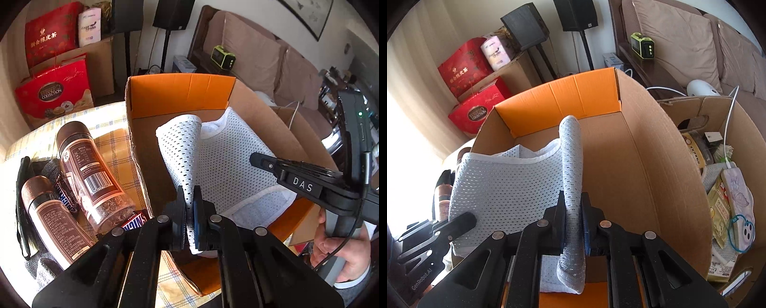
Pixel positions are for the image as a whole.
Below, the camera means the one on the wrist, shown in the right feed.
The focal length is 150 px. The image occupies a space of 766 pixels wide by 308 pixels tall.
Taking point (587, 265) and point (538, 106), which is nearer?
point (587, 265)

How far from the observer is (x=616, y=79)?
0.216m

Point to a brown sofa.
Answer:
[694,40]

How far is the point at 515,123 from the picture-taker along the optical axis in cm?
27.4

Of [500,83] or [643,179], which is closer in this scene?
[643,179]

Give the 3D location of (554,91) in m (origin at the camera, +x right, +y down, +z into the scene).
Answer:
(-0.032, -0.114, 0.232)

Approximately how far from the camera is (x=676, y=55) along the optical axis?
1.379ft

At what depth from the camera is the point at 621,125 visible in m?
0.248

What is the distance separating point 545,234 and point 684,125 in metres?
0.311

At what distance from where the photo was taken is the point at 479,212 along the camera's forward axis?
12.5 cm

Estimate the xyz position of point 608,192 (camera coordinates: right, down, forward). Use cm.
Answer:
(4.9, 4.8, 19.2)

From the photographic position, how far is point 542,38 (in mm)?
479

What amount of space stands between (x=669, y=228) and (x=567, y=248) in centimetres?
12.2

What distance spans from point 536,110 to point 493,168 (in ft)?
0.485

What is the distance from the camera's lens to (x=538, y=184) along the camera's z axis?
5.86 inches

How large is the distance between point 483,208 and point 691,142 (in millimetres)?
338

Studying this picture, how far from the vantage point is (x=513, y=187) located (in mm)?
146

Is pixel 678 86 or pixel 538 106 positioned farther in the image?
pixel 678 86
